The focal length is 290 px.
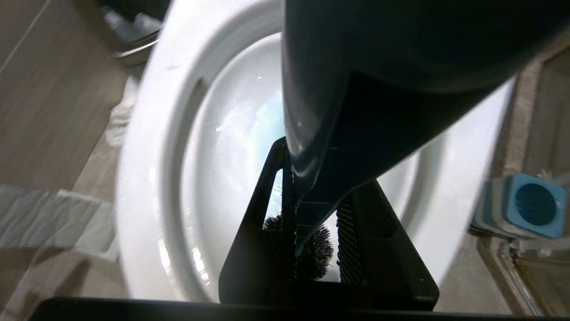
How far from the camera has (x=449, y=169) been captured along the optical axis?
29.1 centimetres

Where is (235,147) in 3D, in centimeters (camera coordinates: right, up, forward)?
(-7.4, 1.7, 41.7)

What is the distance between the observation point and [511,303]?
0.629 metres

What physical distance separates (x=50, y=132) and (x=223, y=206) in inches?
18.22

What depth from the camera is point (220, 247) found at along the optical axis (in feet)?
1.132

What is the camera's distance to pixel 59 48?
21.09 inches

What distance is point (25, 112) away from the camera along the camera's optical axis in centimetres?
51.6

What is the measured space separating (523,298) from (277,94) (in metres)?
0.679

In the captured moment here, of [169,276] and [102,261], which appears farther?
[102,261]

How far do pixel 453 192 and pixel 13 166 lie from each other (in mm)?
722

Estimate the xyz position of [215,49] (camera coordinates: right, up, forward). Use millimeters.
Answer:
(-83, 127, 332)

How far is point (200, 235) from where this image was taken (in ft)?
1.085

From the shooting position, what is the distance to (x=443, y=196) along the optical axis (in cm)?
28.4

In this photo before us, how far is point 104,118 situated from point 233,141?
48.6cm

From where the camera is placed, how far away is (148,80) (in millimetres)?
299

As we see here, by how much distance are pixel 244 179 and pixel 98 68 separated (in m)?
0.484

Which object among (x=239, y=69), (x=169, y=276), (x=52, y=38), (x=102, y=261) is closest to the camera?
(x=169, y=276)

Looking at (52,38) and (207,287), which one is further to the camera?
(52,38)

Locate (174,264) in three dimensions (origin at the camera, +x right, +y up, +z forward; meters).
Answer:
(-0.104, -0.098, 0.264)

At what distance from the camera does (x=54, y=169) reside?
61.7 cm

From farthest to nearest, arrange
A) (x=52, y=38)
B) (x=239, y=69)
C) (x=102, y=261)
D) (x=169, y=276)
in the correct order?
(x=102, y=261)
(x=52, y=38)
(x=239, y=69)
(x=169, y=276)

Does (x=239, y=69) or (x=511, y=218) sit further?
(x=511, y=218)

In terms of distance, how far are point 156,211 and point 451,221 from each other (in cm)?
28.7
